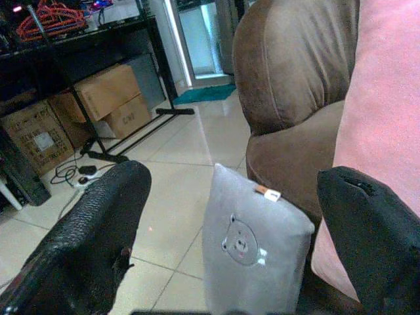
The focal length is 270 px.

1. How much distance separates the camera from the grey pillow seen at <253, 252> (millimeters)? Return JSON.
{"value_mm": 442}
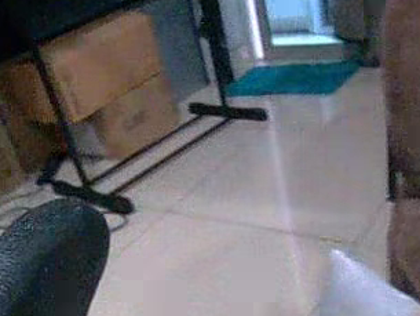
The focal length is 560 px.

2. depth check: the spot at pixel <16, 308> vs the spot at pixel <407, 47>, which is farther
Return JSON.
{"value": "spot at pixel <407, 47>"}
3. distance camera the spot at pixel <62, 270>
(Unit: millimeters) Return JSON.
{"value_mm": 79}
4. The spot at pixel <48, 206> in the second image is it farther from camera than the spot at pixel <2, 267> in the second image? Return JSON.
{"value": true}
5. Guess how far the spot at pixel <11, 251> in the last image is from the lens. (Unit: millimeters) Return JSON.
{"value_mm": 75}
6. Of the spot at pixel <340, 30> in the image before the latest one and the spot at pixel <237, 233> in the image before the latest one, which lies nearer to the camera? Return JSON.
{"value": "spot at pixel <237, 233> in the image before the latest one"}
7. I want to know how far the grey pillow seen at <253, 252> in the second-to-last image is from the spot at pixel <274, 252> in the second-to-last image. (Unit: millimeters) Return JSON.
{"value_mm": 38}
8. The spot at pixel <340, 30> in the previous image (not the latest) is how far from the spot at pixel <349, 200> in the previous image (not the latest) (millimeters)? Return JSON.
{"value_mm": 755}
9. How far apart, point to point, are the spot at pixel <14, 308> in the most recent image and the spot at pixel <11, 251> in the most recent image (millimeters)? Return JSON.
{"value_mm": 11}
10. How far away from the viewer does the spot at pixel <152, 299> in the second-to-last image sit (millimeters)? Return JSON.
{"value_mm": 782}
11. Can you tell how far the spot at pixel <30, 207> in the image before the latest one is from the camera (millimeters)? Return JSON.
{"value_mm": 1347}
